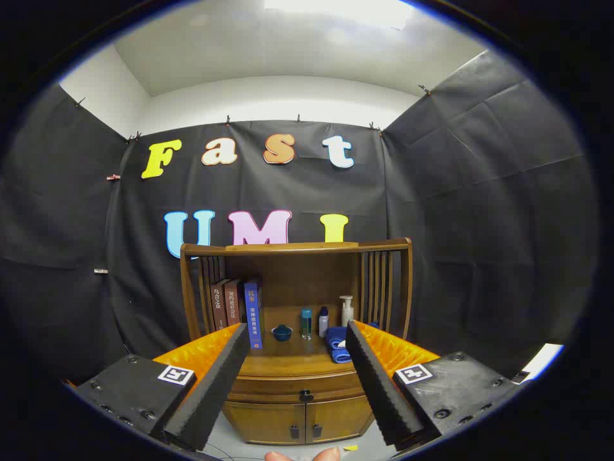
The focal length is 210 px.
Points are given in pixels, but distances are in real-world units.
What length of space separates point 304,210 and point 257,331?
2.684ft

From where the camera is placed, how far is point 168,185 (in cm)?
110.5

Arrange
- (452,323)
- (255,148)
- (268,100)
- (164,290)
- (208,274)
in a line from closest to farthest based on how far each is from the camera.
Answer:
(208,274), (452,323), (164,290), (255,148), (268,100)

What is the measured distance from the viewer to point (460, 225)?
0.810 metres

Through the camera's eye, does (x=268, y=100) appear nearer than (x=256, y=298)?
No

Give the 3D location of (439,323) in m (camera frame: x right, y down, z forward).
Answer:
(0.686, 0.530, 0.808)

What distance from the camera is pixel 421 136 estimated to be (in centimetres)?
106.1

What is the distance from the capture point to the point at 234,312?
548 millimetres

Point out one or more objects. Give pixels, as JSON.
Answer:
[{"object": "cabinet", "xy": [297, 410]}]

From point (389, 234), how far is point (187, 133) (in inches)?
65.52

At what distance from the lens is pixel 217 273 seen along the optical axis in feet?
2.067

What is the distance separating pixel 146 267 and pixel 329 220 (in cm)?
114.1

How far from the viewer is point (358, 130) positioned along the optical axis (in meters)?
1.432

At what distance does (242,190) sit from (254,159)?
0.853 feet

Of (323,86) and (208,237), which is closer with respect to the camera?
(208,237)

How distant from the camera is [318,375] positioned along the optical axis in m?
0.428

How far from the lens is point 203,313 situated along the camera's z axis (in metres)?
0.469

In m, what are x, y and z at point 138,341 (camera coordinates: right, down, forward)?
(-1.053, 0.788, 0.797)
